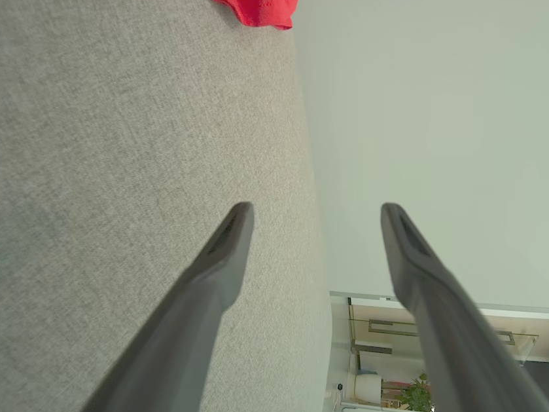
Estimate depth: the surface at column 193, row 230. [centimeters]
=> Looks like 18.4 centimeters.
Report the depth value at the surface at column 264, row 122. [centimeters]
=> I'd say 25.6 centimeters.
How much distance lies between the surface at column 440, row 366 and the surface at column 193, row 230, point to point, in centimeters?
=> approx 14.8 centimeters
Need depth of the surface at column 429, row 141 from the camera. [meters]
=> Its depth is about 0.694 meters.
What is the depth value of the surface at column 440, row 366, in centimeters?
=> 5.9 centimeters from the camera.
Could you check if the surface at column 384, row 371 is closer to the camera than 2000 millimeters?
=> Nope
